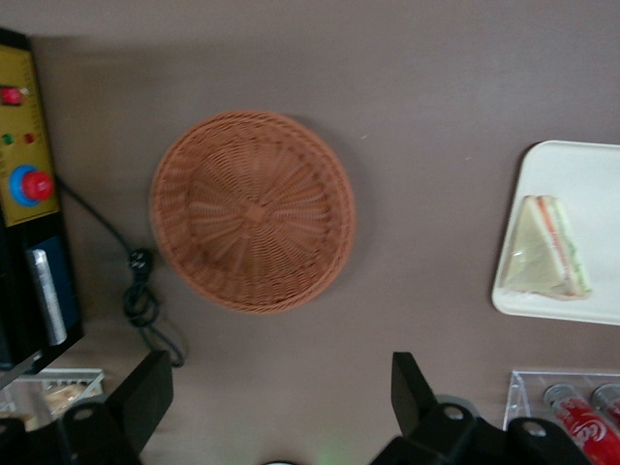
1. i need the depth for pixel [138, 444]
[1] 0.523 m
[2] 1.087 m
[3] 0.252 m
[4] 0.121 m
4
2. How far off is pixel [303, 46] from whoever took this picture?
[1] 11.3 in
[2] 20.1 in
2
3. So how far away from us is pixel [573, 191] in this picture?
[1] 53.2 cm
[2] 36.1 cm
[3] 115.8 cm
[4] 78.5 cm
1
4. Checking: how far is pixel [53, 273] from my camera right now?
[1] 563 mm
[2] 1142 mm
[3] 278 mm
1
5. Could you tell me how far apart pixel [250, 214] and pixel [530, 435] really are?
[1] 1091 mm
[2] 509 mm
2
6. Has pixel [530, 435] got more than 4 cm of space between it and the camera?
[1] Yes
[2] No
1
